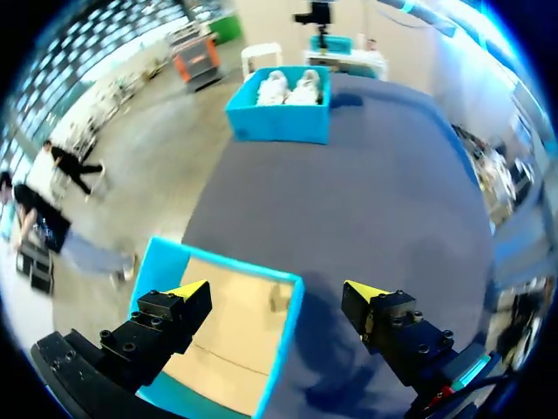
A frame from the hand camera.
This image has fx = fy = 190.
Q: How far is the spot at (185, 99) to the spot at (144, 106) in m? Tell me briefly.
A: They're about 2.04 metres apart.
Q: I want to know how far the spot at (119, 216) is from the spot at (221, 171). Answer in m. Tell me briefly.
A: 2.11 metres
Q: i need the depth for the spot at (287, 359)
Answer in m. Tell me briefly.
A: Approximately 0.29 metres.
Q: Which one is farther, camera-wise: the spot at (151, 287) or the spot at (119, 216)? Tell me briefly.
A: I think the spot at (119, 216).
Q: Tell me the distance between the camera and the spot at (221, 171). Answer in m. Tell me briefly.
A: 0.55 metres.
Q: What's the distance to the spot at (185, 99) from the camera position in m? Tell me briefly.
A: It's about 2.78 metres away.
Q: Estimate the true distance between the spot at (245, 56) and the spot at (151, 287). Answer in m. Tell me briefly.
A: It comes to 2.41 metres.
